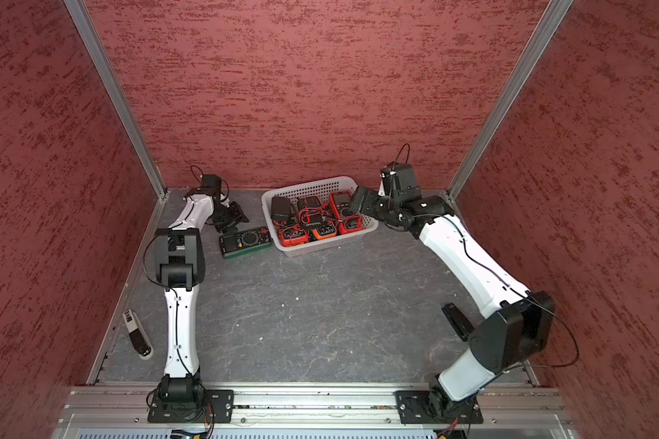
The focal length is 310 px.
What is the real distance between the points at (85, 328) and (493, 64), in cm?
136.5
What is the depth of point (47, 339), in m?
0.70
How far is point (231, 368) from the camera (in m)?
0.81
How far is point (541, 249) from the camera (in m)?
0.83
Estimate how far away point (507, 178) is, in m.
0.97
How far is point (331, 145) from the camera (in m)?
1.10
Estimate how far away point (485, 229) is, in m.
1.07
